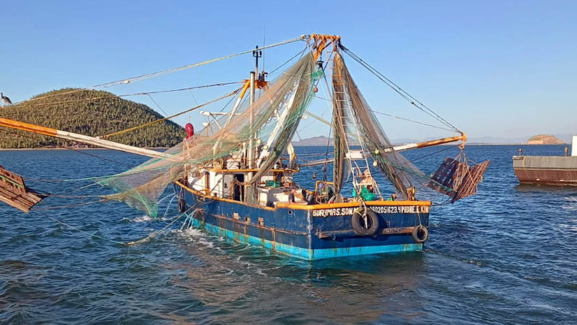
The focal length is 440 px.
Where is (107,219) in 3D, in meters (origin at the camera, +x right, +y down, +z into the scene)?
(-10.25, 3.24, 24.71)

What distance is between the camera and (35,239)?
19.4 metres

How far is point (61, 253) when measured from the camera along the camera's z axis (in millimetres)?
17155

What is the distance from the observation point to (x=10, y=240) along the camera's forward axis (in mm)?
19067

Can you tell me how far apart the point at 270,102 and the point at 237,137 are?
181cm

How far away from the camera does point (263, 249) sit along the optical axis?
56.3ft

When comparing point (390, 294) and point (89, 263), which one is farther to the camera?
point (89, 263)

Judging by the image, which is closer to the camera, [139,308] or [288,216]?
[139,308]

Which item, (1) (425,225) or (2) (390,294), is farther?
(1) (425,225)

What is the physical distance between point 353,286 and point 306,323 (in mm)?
2922

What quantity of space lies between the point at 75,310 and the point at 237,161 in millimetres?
10731

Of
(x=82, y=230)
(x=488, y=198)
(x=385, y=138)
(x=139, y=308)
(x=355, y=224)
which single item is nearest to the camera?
(x=139, y=308)

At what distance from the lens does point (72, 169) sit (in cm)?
6295

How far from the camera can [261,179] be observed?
20.2 m

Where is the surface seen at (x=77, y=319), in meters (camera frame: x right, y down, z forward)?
(-5.29, 3.92, 10.91)

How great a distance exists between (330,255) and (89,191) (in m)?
28.9

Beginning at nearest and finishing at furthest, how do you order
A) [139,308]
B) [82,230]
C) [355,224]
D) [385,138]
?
[139,308] → [355,224] → [385,138] → [82,230]

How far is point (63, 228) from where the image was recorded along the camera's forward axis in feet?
71.4

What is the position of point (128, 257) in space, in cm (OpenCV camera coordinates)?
(-614, 364, 1675)

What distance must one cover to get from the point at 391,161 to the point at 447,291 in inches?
233

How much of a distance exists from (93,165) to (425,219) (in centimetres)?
6723

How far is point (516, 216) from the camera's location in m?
26.5

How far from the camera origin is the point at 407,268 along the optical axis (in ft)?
49.2
